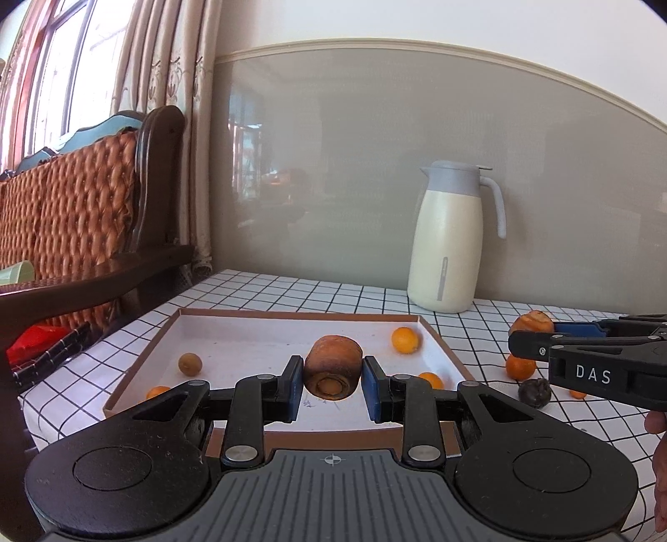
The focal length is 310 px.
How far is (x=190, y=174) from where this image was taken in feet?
2.22

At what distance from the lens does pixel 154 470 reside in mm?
46

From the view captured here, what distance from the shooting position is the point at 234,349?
0.38 meters

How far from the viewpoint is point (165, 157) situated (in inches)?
23.82

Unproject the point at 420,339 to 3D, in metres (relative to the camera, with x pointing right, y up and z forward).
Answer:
(0.118, -0.091, 0.404)

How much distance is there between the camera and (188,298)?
0.54m

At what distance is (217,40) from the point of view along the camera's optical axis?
63.7 cm

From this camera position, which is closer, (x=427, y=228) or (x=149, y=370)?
(x=149, y=370)

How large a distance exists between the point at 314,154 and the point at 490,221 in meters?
0.42

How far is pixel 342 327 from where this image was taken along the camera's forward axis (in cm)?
41.1

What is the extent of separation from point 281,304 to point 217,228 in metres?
0.33

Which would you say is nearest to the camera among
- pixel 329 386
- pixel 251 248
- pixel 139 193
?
pixel 329 386

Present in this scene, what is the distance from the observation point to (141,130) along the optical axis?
545mm

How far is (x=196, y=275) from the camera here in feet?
2.42

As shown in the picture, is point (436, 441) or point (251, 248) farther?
point (251, 248)

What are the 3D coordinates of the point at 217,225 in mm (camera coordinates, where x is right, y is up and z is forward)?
(-292, 116, 750)

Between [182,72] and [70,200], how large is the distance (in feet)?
1.44

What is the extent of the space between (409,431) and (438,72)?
28.39 inches

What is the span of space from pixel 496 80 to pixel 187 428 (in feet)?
2.55

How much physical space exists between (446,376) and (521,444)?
0.29 m

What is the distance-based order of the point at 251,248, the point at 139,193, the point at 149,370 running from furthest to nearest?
1. the point at 251,248
2. the point at 139,193
3. the point at 149,370

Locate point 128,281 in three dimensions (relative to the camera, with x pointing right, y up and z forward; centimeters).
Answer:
(-36.8, -1.4, 47.5)
